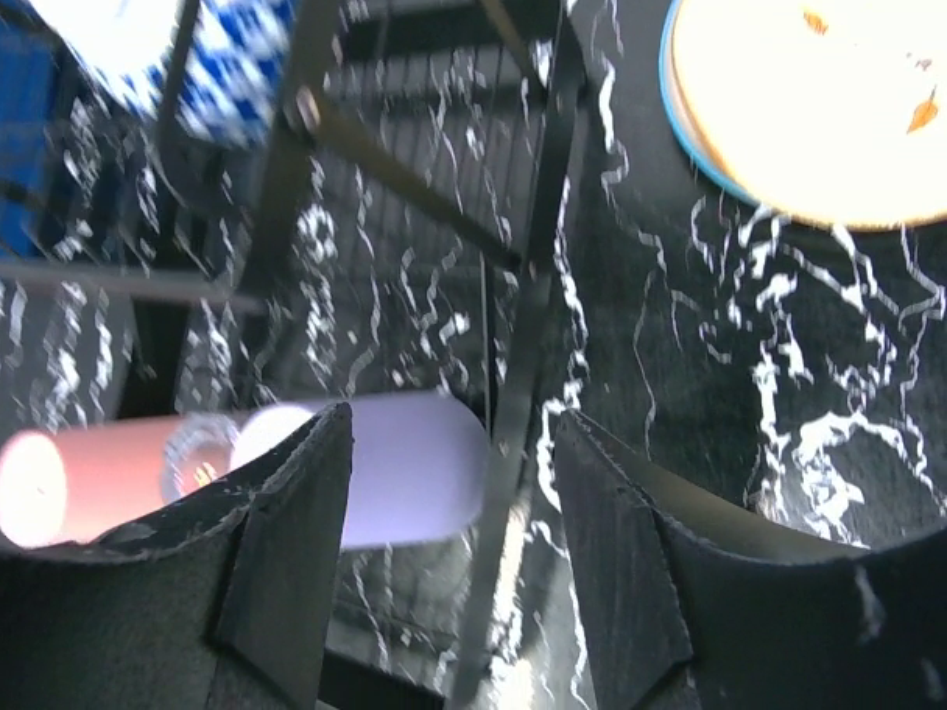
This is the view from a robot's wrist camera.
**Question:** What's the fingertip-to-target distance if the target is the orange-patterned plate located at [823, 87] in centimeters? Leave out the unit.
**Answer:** 29.2

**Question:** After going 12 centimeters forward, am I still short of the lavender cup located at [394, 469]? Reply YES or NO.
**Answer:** NO.

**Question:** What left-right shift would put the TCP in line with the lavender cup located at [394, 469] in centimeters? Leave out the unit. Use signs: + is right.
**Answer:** -2.6

